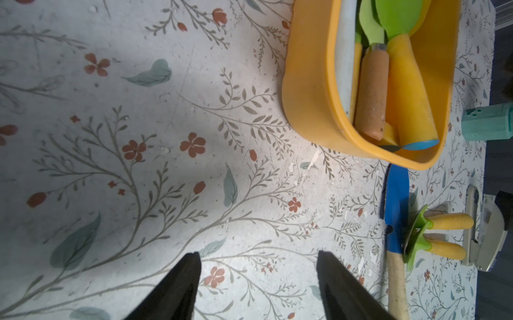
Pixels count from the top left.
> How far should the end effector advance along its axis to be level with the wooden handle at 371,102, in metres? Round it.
0.10 metres
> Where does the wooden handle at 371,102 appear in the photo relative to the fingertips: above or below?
above
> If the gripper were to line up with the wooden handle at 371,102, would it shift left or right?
right
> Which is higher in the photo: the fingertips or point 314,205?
point 314,205
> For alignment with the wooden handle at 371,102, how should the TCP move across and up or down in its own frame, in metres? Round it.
0.10 metres right, then 0.06 metres up
